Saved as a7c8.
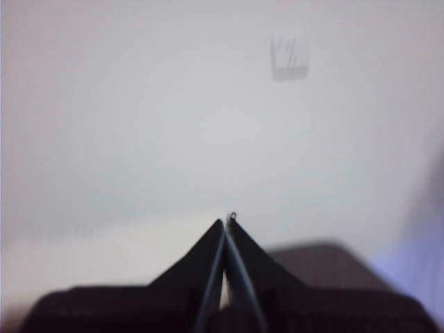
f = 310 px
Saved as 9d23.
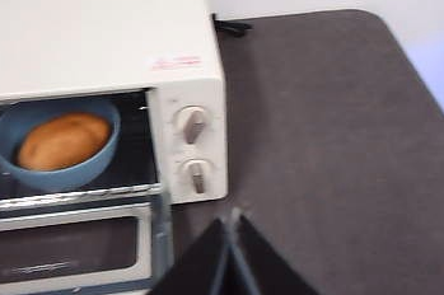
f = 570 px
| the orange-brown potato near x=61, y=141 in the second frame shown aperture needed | 5 centimetres |
